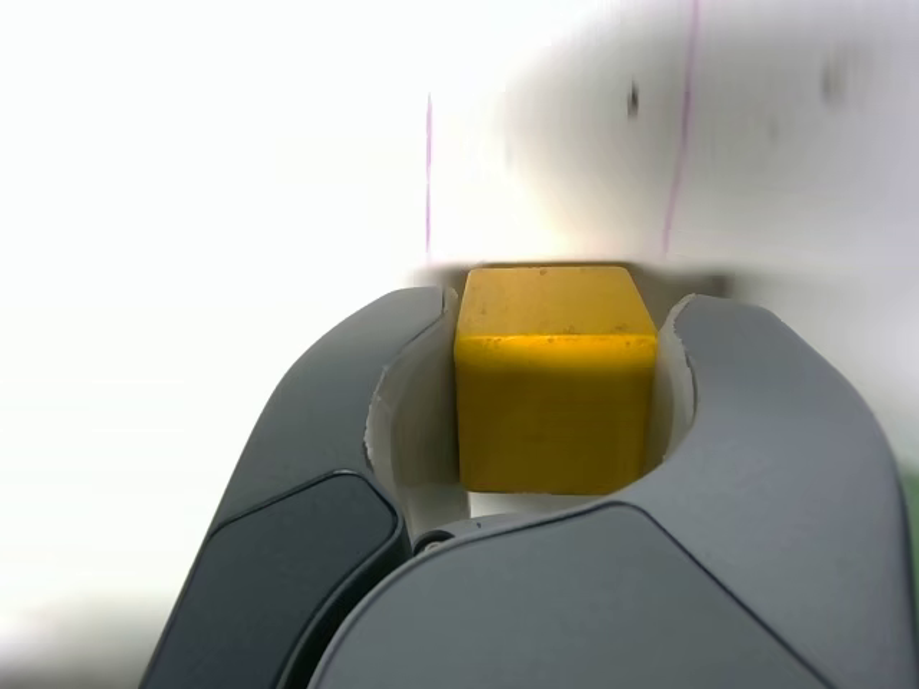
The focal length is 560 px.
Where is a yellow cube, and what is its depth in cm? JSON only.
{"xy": [556, 343], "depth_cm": 10.6}
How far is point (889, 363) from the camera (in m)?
0.152
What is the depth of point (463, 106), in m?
0.137
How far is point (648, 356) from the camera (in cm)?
10.5
